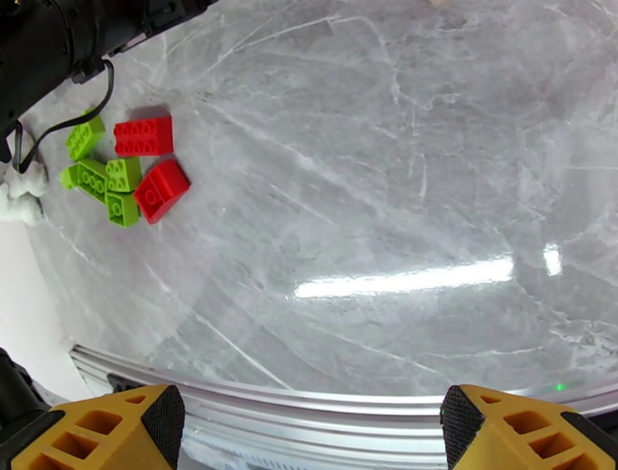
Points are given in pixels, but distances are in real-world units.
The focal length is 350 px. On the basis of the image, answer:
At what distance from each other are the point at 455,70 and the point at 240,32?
15.1 cm

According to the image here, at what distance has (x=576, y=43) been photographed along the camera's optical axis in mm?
130

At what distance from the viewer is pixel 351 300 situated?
0.255 meters

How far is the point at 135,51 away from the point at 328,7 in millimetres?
193

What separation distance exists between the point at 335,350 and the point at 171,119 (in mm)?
237

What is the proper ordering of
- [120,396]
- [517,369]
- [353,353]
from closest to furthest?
[120,396]
[517,369]
[353,353]

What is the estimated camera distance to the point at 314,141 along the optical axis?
0.226 metres

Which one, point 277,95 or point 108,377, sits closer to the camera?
point 277,95

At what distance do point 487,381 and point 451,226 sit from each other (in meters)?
0.131

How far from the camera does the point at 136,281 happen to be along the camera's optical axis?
0.372 meters

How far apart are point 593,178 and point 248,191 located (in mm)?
241

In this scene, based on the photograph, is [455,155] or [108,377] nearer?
[455,155]

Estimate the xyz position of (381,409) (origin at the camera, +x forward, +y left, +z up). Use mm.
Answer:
(289, -67, -161)

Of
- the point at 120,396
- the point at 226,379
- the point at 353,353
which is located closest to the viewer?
the point at 120,396

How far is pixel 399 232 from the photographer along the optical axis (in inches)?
8.76

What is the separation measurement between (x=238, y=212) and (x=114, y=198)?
15.1 centimetres

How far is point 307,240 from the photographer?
254mm

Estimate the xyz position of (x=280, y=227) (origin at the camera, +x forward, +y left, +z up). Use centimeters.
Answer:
(26.0, 2.1, 0.6)

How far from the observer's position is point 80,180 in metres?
0.330

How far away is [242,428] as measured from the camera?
0.390m

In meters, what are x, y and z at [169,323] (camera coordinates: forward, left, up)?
(0.371, 0.160, -0.101)

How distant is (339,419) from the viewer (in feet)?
1.030

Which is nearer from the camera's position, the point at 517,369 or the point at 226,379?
the point at 517,369
